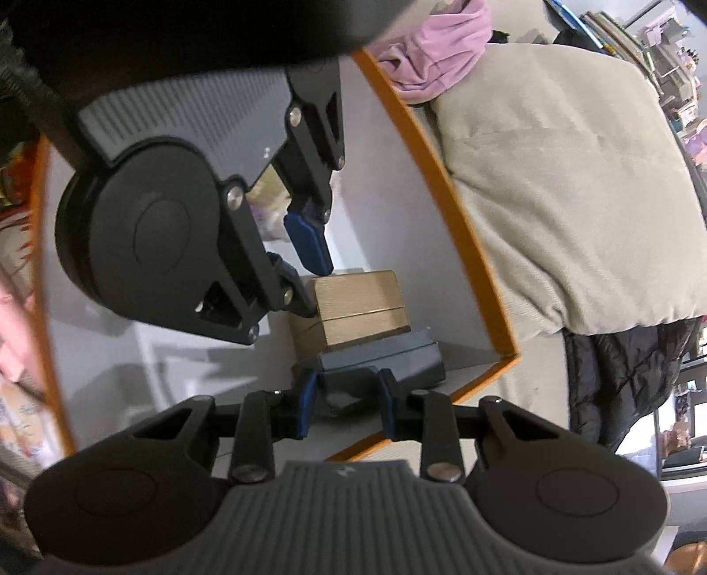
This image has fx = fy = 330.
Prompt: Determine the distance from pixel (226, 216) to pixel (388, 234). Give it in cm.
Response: Approximately 16.2cm.

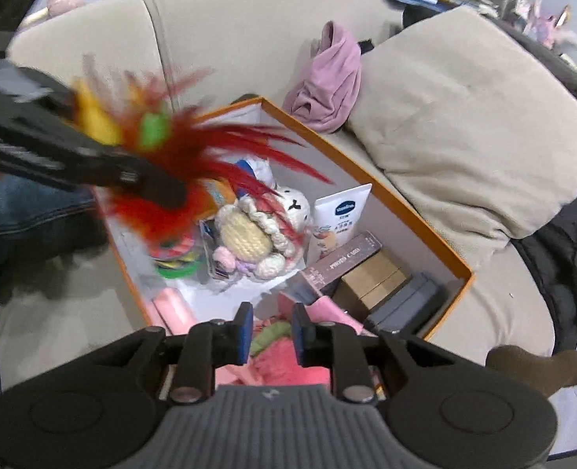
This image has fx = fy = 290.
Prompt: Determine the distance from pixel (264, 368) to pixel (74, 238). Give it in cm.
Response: Approximately 28.1cm.

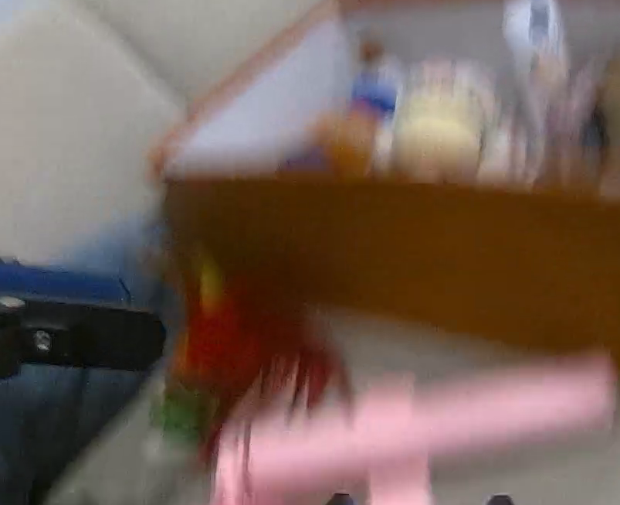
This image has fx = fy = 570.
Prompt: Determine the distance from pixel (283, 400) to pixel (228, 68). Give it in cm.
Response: Approximately 36.8cm.

